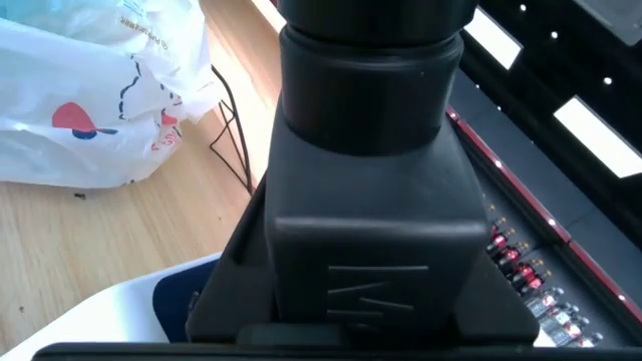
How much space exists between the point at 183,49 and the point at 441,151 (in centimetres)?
33.1

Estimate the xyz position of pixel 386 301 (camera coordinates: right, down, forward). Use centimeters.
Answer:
(1.3, 2.3, 6.3)

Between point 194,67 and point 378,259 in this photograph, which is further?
point 194,67

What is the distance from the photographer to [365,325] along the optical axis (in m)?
0.07

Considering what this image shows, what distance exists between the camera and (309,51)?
0.05 metres

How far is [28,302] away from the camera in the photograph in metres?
0.16

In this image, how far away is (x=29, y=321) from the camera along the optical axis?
15.7 cm

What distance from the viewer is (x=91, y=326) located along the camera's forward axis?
0.363ft

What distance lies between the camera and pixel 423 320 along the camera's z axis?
6.8 centimetres

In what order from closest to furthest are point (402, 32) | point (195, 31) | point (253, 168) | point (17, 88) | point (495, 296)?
point (402, 32)
point (495, 296)
point (17, 88)
point (195, 31)
point (253, 168)

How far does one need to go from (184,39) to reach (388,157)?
0.33 metres

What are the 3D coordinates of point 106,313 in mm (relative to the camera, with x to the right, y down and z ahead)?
(-74, 45, 113)

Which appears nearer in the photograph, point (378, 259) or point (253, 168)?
point (378, 259)

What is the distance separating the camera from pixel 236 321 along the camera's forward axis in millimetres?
69

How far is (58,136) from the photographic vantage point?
0.17m

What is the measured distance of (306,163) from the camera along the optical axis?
2.38 inches

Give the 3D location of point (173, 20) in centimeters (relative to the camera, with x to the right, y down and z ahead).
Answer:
(-13.8, -15.4, 30.7)

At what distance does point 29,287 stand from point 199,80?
0.810 feet

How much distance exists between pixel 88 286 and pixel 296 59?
8.35 inches

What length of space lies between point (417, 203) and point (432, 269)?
13 millimetres

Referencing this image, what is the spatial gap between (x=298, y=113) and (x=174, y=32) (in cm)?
31.2

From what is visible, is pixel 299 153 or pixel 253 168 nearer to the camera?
pixel 299 153

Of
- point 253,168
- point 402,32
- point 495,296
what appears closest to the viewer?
point 402,32
